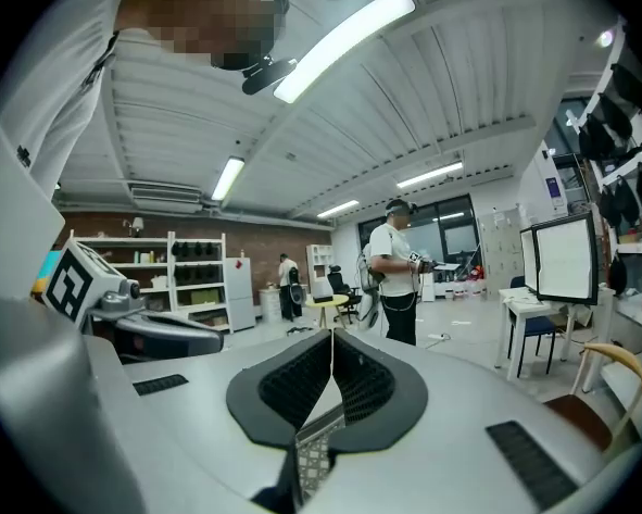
Depth reading at pixel (209, 147)? Use centimeters.
176 centimeters
How far back from the lens is pixel (291, 303)? Use centimeters.
378 centimeters
Does the gap between the lens and pixel (277, 270) exceed 230 centimeters?
Yes
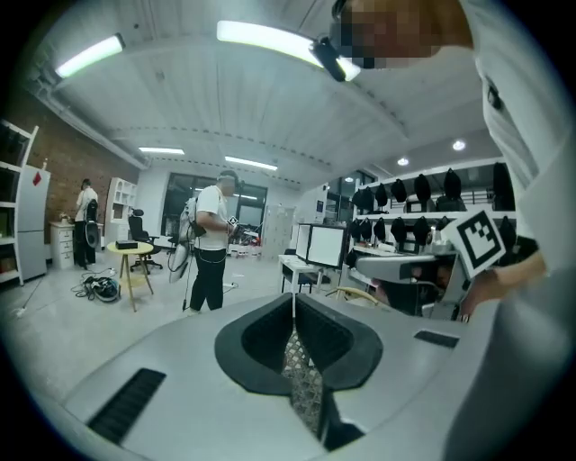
Depth reading at pixel (322, 149)? Use centimeters.
259 centimeters
How far back from the lens is pixel (172, 221)? Use centimeters.
369 centimeters
Does the gap between the lens and pixel (340, 263) exceed 77 centimeters?
Yes
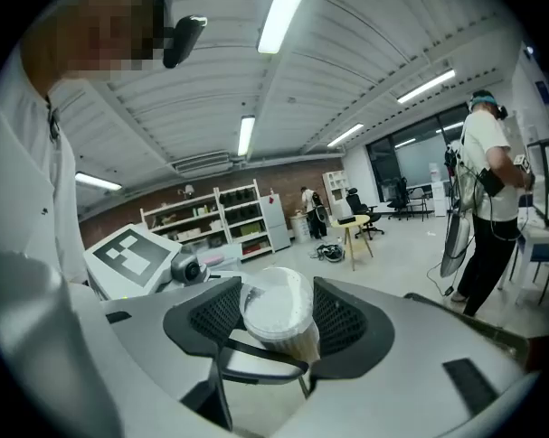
Depth reading at pixel (203, 124)? Use centimeters.
191 centimeters
How far back from the lens is pixel (220, 215)? Use centimeters.
320 centimeters
Does the gap between the lens and pixel (308, 195) exceed 200 centimeters?
Yes
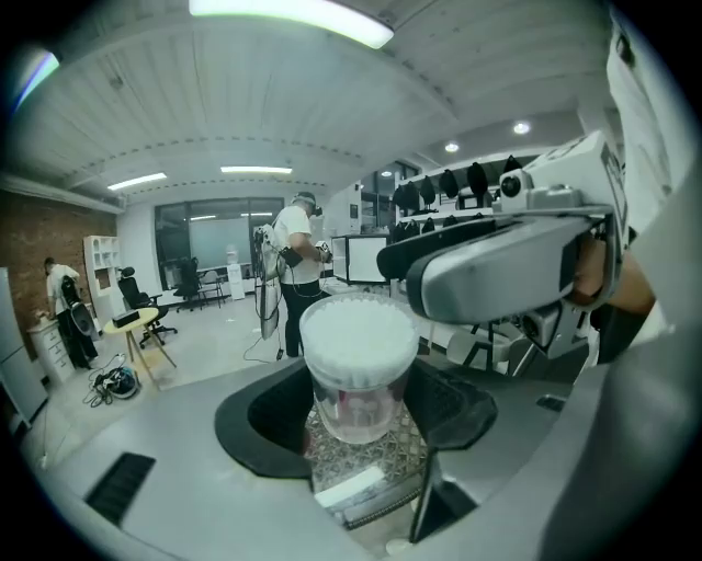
Depth reading at pixel (349, 139)? Use centimeters.
221 centimeters
How far back from the lens is pixel (343, 185)? Use centimeters.
401 centimeters
Does the gap between the lens and pixel (230, 328) exceed 100 centimeters?
Yes
